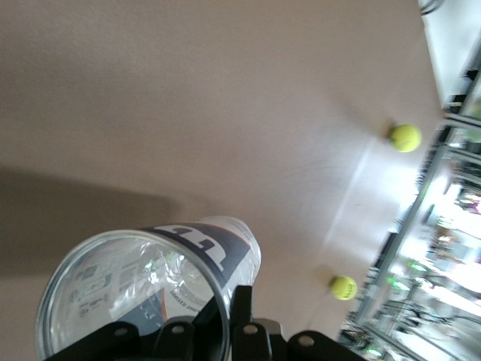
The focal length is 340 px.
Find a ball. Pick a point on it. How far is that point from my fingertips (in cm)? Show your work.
Where the fingertips would meet: at (231, 316), depth ≈ 16.4 cm
Ball: at (344, 286), depth ≈ 93.1 cm
Ahead = object depth − fingertip depth = 93.1 − 16.4 = 76.7 cm
Right of the fingertips ≈ 26.9 cm
Down from the fingertips ≈ 20.6 cm
Straight-line distance = √(ahead² + right² + down²) = √(76.7² + 26.9² + 20.6²) = 83.9 cm
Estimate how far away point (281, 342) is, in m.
0.12
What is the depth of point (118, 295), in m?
0.20
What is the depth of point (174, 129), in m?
0.30
